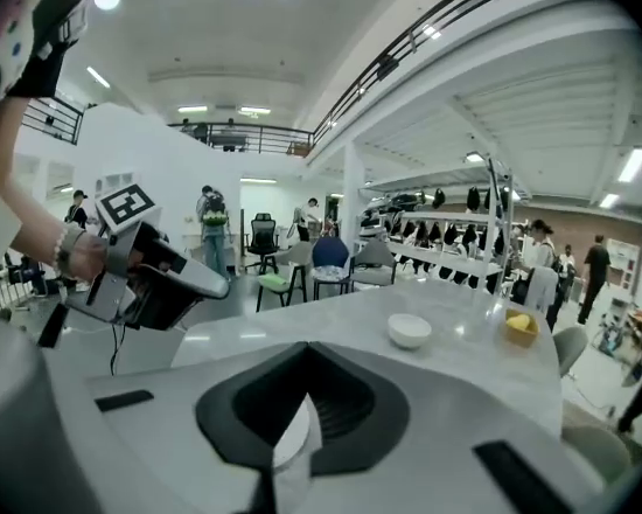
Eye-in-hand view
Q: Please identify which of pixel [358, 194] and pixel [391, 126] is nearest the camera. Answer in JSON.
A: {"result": "pixel [391, 126]"}
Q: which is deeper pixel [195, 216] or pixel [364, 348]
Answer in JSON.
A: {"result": "pixel [195, 216]"}
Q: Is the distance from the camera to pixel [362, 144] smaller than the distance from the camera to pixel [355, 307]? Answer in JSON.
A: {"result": false}
